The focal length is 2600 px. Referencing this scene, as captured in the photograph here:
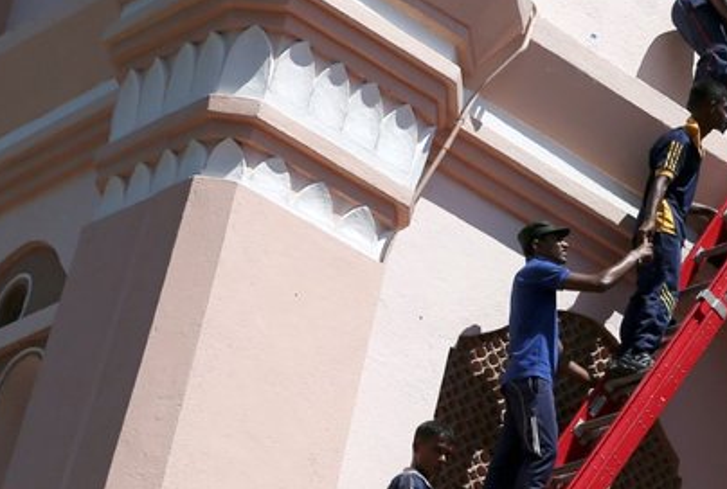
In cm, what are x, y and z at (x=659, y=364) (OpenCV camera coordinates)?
(132, 54, 1158)

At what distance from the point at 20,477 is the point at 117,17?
2468 millimetres

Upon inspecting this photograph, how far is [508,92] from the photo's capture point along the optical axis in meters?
12.4

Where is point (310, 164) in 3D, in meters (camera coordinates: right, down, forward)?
(-0.23, -0.35, 11.37)

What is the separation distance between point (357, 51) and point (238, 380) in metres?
1.64

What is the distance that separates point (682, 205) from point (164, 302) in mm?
2882

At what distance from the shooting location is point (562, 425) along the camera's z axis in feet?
40.0

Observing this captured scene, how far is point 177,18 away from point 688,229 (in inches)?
111

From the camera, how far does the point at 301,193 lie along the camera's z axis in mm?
11384

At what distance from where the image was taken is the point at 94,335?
449 inches

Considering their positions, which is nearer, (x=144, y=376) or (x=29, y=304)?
(x=144, y=376)

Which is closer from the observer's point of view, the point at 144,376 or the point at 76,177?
the point at 144,376

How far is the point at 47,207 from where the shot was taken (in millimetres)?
13219

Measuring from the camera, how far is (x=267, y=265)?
36.6 ft

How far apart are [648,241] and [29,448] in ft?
9.97

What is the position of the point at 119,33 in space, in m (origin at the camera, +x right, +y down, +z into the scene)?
(-1.12, -0.97, 12.14)

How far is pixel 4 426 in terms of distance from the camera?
12.9m

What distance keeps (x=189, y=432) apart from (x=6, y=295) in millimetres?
2871

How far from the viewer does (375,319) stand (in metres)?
11.6

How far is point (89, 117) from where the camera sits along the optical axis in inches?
503

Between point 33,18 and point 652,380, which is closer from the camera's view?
point 652,380
